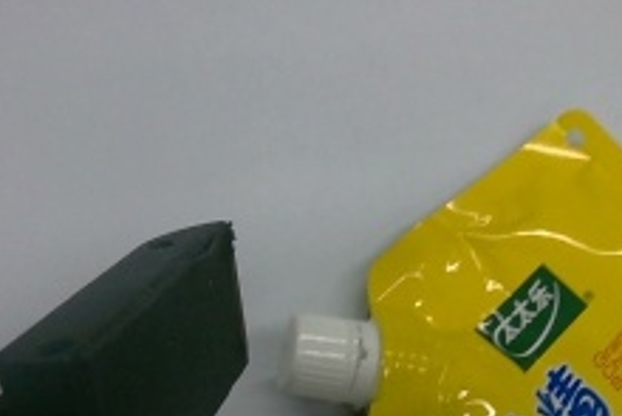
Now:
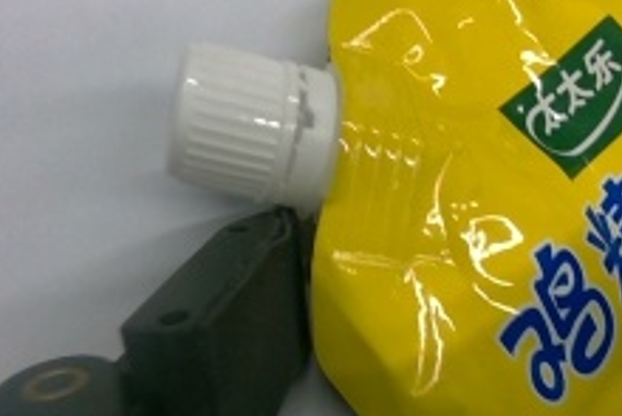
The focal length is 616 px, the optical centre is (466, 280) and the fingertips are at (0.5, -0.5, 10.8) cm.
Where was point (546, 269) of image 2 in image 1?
out of view
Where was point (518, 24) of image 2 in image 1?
[483, 274]
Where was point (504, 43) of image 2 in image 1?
[475, 288]
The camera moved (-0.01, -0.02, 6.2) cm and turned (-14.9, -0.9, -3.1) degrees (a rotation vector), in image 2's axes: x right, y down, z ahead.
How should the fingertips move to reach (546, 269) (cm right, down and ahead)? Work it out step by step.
Same point in image 1: out of view, so can't triangulate
Depth by eye: about 10.3 cm
Right of the camera = (x - centre x) * depth / focal length = (546 - 466) * 10.3 / 616 = 1.3 cm
Down from the camera = (y - centre y) * depth / focal length = (269 - 280) * 10.3 / 616 = -0.2 cm
Offset = (right, down, depth) - fingertips = (1.3, -0.2, 10.3) - (0.5, -0.5, 10.8) = (0.8, 0.3, -0.5) cm
Would the fingertips close on that exact spot? yes
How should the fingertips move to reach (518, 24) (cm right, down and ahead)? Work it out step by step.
Same point in image 1: (483, 274)
Lens distortion: small
Corrected for the turn = (483, 274) rotated by (14.9, 0.9, 3.1) degrees = (498, 111)
Disparity in y = 111 - 24 = 87 px
Pixels from centre = 111 - 280 = -169 px
Depth = (focal length * move down - pixels from centre * move ahead) / disparity = (616 * (-0.02) - (-169) * 6.2) / 87 = (-12.32 - (-1047.8)) / 87 = 1035.48 / 87 = 11.9 cm
Right of the camera = (x - centre x) * depth / focal length = (518 - 466) * 11.9 / 616 = 1.0 cm
Down from the camera = (y - centre y) * depth / focal length = (24 - 280) * 11.9 / 616 = -4.9 cm
Offset = (right, down, depth) - fingertips = (1.0, -4.9, 11.9) - (0.5, -0.5, 10.8) = (0.5, -4.4, 1.1) cm
Would the fingertips close on that exact spot? no
